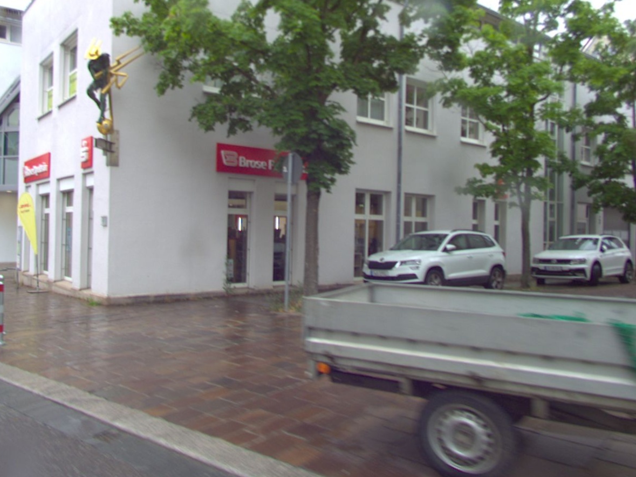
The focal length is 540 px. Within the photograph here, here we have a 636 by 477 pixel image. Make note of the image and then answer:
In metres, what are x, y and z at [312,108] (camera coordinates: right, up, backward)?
(-0.12, 2.28, -9.71)

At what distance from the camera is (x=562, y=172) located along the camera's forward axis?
2253 cm

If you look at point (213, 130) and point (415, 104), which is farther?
point (415, 104)

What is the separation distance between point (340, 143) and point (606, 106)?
59.4ft

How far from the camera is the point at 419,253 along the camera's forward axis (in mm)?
14956

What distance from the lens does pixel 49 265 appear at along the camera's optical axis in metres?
14.6

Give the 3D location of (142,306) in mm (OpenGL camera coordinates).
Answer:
(-3689, -1399, -11014)

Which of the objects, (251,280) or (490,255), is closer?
(490,255)

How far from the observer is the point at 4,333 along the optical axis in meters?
19.0

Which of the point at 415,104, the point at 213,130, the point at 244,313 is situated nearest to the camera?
the point at 213,130

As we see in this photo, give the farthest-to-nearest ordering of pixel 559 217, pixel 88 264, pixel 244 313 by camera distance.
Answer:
pixel 559 217 > pixel 244 313 > pixel 88 264

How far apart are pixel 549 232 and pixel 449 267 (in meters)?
12.1

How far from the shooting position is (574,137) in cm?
2399

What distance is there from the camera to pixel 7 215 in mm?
19148

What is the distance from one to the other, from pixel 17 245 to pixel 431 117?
15698 millimetres

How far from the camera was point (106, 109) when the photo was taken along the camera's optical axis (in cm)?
1007

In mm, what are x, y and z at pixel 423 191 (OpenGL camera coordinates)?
(3239, 1453, -17328)

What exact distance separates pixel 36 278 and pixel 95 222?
470cm

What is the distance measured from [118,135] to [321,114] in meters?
4.17

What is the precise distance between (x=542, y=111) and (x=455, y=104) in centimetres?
249

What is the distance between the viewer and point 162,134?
11.3 meters

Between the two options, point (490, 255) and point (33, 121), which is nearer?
point (490, 255)

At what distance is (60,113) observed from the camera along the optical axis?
13.3 m
